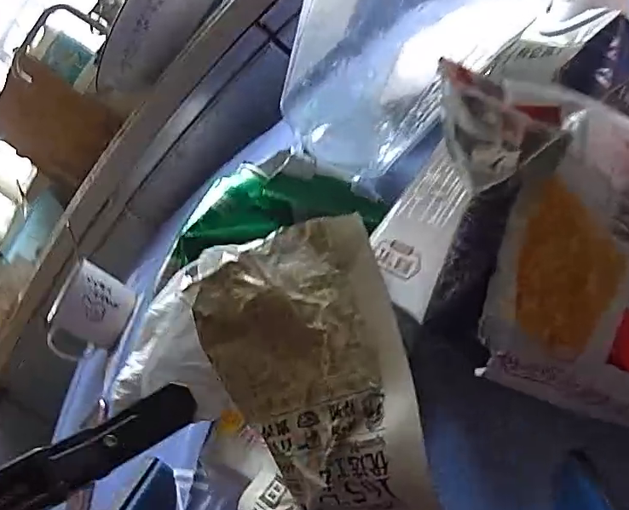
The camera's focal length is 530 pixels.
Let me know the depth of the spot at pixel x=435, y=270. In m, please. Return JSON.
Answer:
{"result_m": 0.126}
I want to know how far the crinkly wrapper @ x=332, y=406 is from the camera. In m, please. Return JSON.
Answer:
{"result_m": 0.127}
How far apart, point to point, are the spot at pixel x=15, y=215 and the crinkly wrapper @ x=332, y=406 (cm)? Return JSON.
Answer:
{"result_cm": 159.0}
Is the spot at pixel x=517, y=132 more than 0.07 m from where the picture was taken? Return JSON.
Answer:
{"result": true}
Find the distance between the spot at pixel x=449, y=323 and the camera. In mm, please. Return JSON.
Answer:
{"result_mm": 122}
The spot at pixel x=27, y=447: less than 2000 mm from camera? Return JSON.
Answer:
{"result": true}
